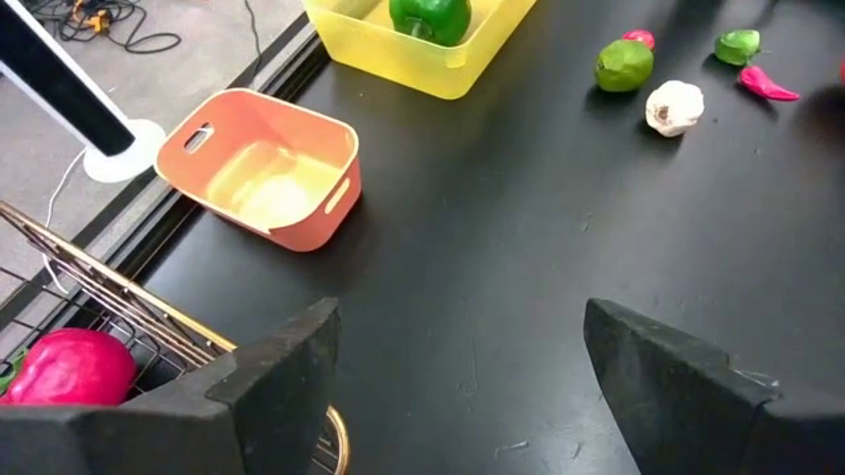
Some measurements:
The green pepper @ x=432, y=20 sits 0.41 m from the camera.
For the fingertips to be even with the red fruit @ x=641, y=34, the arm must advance 0.35 m.
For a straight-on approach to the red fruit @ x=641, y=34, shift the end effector 0.19 m to the right and 0.10 m up.
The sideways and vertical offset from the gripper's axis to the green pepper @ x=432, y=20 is 0.01 m to the left and 0.12 m up.
